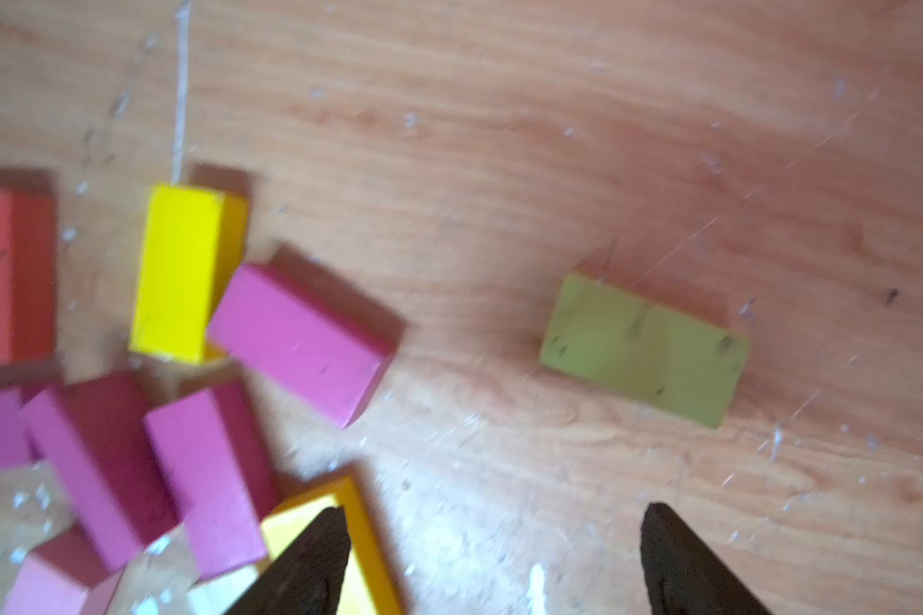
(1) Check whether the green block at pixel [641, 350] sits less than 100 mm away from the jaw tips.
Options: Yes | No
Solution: Yes
